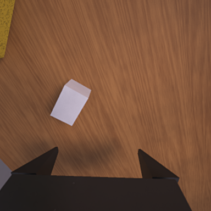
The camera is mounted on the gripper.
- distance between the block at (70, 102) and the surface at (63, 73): 3.8 cm
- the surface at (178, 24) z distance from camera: 12.4 cm
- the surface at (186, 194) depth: 23.7 cm
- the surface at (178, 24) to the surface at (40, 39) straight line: 13.9 cm
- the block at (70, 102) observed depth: 13.1 cm
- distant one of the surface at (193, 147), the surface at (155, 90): the surface at (193, 147)
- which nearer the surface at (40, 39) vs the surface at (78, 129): the surface at (40, 39)
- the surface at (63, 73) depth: 14.4 cm
